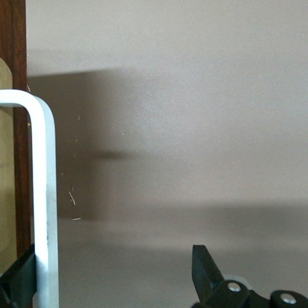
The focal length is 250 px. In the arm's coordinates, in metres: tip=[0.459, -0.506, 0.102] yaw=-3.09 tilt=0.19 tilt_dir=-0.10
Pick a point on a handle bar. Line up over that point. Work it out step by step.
Handle bar: at (45, 192)
Going straight down, the gripper lands at: (144, 206)
Error right in the picture ≈ -0.027 m
Error up in the picture ≈ 0.046 m
Picture right, in the arm's axes = (cos(yaw), sin(yaw)) = (cos(-3.09), sin(-3.09)) = (-0.999, -0.052)
Picture up, in the arm's axes = (-sin(yaw), cos(yaw)) = (0.052, -0.999)
Move = error right * picture right + error up * picture up = -0.027 * (-0.999, -0.052) + 0.046 * (0.052, -0.999) = (0.029, -0.045) m
Target = tip + move = (0.459, -0.506) + (0.029, -0.045) = (0.488, -0.551) m
Length of the move = sqrt(0.029^2 + (-0.045)^2) = 0.054 m
Already lined up (within 0.02 m)? 0.054 >= 0.02, so no
